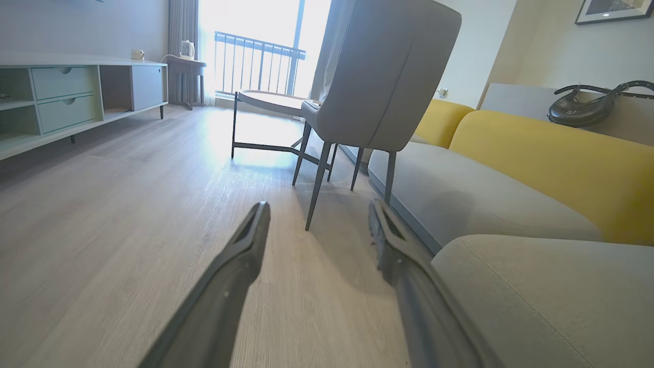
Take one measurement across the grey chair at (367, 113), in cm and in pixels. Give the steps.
Actual span ~ 40.6 cm
Edges: (326, 95), (413, 133)
Apparent span = sqrt((413 - 326)**2 + (133 - 95)**2) = 95 px
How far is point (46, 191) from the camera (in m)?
1.060
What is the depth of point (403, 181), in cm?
137.8
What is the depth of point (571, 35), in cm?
173.9
